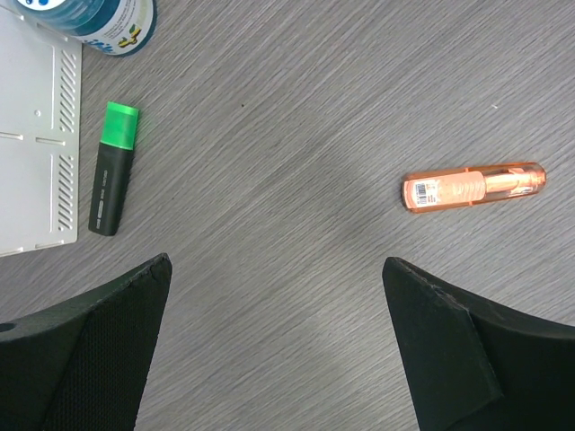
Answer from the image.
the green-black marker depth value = 26.7 centimeters.
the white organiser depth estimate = 25.2 centimeters.
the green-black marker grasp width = 2.5 centimeters.
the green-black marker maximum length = 10.3 centimeters.
